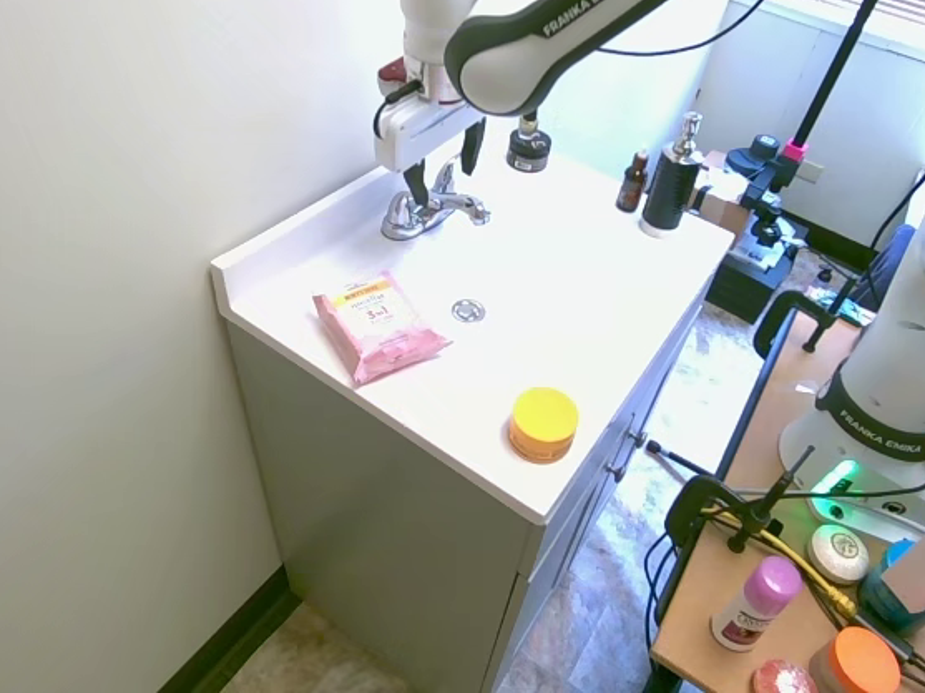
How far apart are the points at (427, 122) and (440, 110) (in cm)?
2.2
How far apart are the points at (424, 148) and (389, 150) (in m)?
0.05
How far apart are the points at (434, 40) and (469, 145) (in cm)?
20.8
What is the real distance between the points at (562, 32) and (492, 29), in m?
0.06
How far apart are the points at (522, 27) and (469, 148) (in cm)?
32.6
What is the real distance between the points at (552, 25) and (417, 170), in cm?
30.3
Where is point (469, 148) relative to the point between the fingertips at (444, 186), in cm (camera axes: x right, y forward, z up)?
3.5, -2.0, 4.7
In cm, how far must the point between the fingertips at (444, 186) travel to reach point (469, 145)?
6.7
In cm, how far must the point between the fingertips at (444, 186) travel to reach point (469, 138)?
7.6
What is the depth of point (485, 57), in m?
0.57
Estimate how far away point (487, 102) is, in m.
0.60
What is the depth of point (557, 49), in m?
0.56
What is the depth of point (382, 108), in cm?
70.7
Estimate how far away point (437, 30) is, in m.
0.66
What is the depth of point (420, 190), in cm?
83.4
